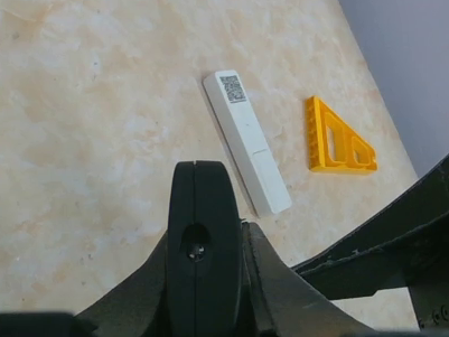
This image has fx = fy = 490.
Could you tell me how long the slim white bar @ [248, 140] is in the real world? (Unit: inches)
5.9 inches
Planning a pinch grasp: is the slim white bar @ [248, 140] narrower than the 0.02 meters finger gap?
no
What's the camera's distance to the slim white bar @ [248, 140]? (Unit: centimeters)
47.0 centimeters
